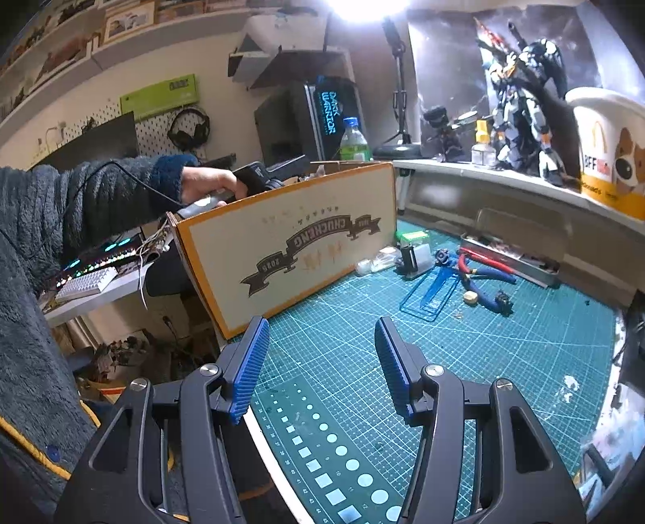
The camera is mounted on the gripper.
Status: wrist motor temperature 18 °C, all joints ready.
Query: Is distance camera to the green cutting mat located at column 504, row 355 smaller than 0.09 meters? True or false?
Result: False.
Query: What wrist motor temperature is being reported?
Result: The wrist motor temperature is reported as 18 °C.
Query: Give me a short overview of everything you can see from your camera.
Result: A cluttered hobby desk has a teal gridded mat with hand tools on it, and a box with printed lettering stands at its edge with a person's hand reaching over it. A shelf behind holds a dark robot-like figure, bottles and a paper cup under a bright lamp. Your two dark gripper jaws with blue pads are in the foreground, and a keyboard sits on another desk to the left.
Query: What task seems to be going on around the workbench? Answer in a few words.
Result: Sorting items in a box
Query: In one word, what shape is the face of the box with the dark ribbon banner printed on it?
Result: Rectangular
